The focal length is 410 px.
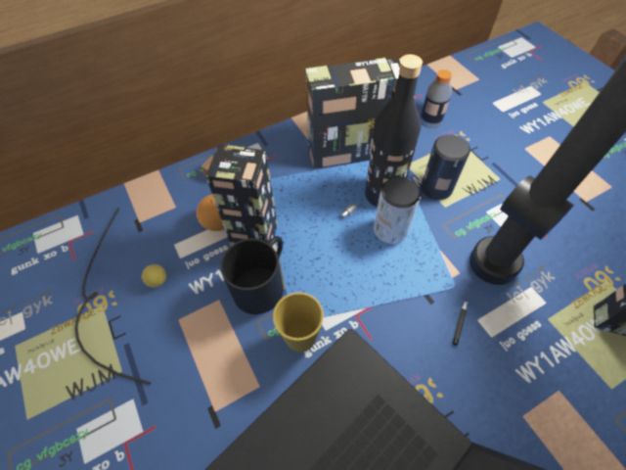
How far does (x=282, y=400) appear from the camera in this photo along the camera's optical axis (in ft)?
2.009

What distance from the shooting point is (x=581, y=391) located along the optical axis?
2.049 feet

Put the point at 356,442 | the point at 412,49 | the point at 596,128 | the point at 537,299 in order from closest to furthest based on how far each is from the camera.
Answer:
the point at 596,128 → the point at 356,442 → the point at 537,299 → the point at 412,49

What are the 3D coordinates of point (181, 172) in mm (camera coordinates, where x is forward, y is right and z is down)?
(873, -282, -133)

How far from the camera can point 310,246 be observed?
768 mm

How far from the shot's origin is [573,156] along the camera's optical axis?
1.650ft

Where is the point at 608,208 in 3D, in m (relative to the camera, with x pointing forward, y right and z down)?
(0.807, 0.585, -0.053)

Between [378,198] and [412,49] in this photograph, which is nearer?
[378,198]

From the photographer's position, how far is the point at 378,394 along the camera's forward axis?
0.614 m

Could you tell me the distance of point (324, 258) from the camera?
2.473 feet

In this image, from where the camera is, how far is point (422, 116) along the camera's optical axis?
926 millimetres

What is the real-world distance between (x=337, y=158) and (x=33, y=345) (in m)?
0.645

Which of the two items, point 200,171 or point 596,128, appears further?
point 200,171

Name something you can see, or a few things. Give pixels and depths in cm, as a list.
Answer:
- can [396, 210]: 67.4 cm
- bottle [436, 100]: 86.7 cm
- box [345, 110]: 75.1 cm
- cup [298, 320]: 67.8 cm

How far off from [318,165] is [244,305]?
13.73 inches

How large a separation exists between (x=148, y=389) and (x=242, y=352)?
153 millimetres

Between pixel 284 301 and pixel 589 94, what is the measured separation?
0.917 metres

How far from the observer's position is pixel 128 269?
2.458 feet
